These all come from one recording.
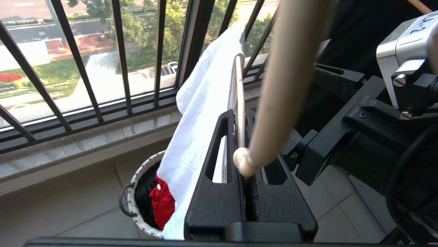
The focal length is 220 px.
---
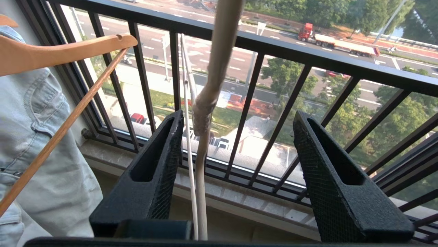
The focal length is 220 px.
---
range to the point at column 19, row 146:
356 mm
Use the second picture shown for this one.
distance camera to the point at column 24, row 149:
361 mm
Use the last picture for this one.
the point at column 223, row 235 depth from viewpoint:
1082 mm
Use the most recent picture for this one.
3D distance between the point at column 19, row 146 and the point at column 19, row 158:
18 mm
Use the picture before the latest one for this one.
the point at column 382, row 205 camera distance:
1153 mm
